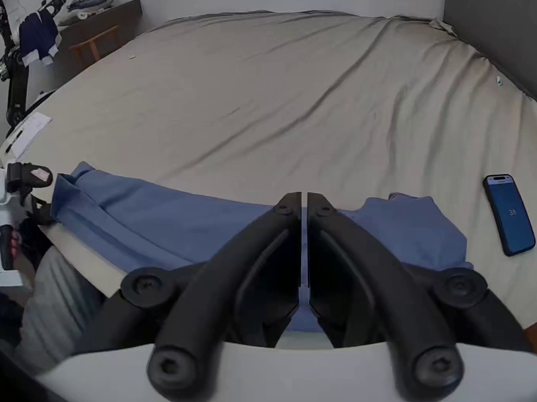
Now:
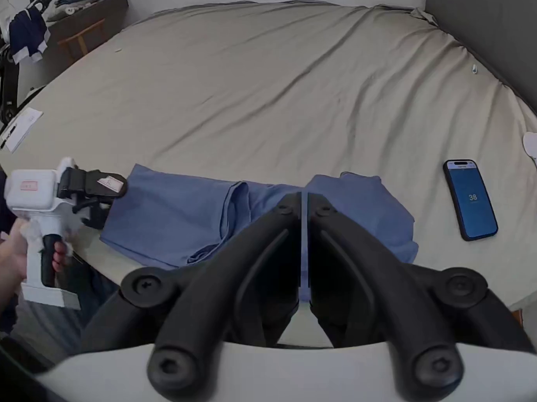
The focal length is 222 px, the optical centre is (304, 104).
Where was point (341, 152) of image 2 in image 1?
[384, 170]
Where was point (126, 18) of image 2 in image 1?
[139, 25]
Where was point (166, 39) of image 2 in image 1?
[183, 47]
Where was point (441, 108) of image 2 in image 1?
[475, 122]
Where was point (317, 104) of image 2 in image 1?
[353, 119]
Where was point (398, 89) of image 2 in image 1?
[431, 102]
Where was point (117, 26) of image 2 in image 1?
[130, 33]
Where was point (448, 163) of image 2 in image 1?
[488, 178]
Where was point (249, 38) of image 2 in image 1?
[272, 48]
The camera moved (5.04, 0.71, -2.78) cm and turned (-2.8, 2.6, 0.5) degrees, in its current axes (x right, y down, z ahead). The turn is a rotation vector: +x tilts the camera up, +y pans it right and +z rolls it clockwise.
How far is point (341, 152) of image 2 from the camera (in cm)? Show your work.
Match in image 1: (384, 170)
Lens distortion: too large to triangulate
Depth ~ 36.8 cm
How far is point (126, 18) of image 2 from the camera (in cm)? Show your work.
Match in image 1: (139, 25)
Lens distortion: too large to triangulate
Depth ~ 142.1 cm
